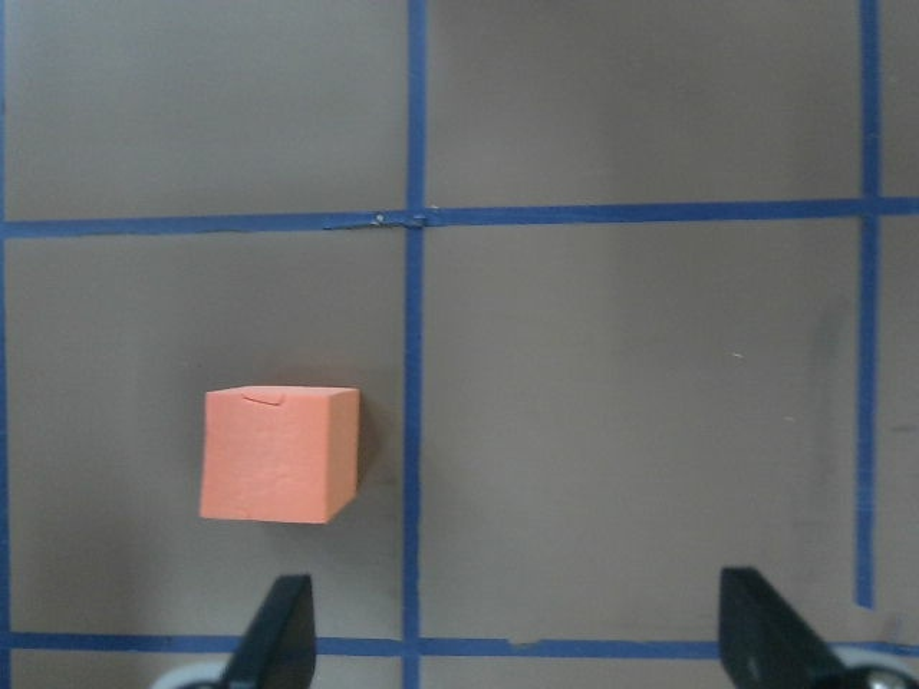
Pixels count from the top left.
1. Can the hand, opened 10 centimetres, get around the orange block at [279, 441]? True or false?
true
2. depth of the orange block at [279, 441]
31.2 centimetres
